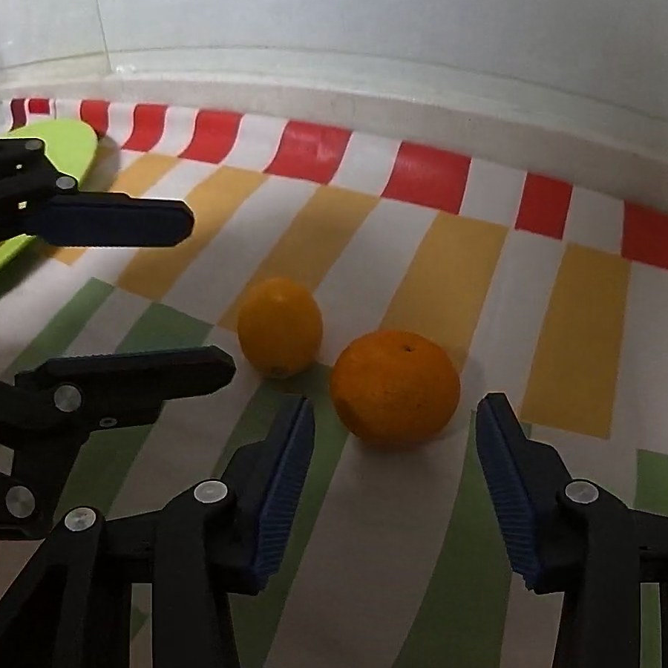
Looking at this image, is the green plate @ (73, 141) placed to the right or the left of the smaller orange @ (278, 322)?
left
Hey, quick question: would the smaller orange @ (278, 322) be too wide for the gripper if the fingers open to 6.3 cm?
no
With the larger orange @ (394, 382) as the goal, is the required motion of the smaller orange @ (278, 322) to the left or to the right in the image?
right
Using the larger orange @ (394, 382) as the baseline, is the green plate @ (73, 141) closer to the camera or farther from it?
farther
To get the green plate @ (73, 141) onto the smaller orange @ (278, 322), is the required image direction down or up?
down
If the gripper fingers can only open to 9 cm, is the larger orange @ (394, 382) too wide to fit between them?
no
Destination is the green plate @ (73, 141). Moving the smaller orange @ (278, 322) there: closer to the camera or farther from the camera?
farther
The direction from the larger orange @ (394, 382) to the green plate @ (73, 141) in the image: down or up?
up
